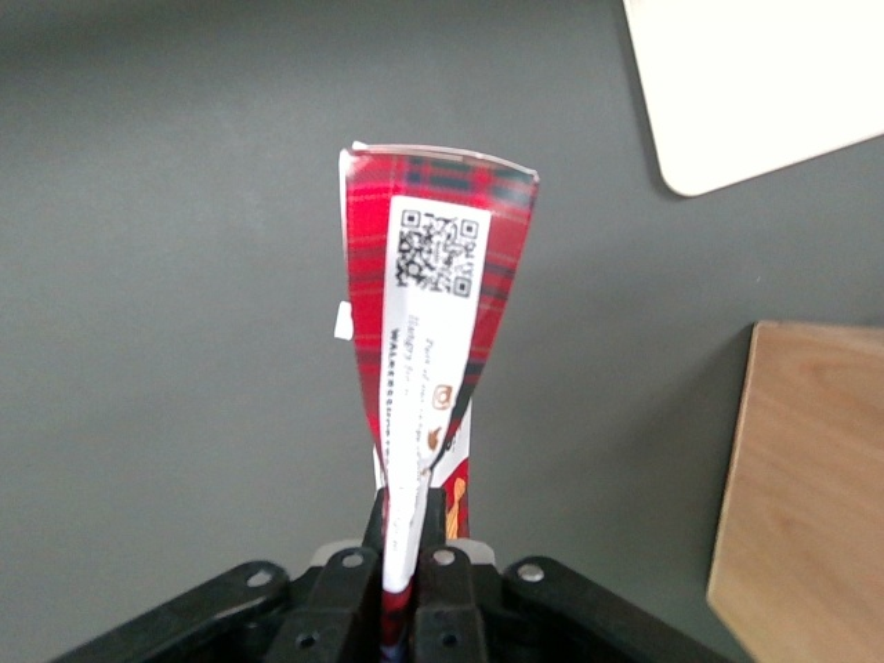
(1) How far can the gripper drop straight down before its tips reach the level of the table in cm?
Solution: Roughly 40.6 centimetres
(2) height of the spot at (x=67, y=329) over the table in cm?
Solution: Roughly 0.0 centimetres
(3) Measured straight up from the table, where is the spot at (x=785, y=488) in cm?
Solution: Roughly 9.9 centimetres
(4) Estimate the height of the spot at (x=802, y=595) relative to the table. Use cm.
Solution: Roughly 14.7 centimetres
